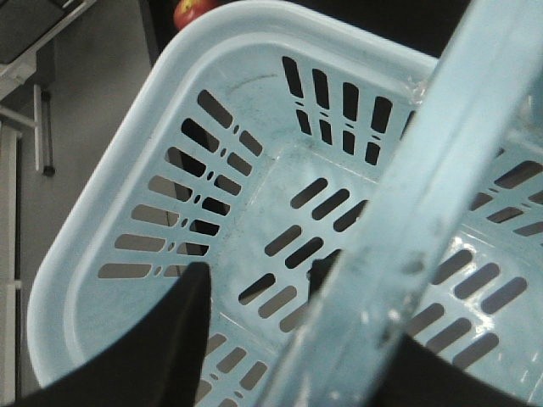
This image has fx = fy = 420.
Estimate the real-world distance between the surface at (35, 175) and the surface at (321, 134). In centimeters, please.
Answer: 232.9 cm
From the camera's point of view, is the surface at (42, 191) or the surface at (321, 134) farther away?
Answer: the surface at (42, 191)
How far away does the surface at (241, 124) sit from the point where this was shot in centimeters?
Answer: 27.3 cm
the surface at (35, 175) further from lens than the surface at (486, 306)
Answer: yes
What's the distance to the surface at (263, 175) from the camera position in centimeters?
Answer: 32.7 cm
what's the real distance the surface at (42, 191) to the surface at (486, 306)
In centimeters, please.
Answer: 228.8 cm
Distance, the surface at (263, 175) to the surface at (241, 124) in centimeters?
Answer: 6.4 cm
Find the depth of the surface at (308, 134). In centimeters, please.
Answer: 30.4 cm
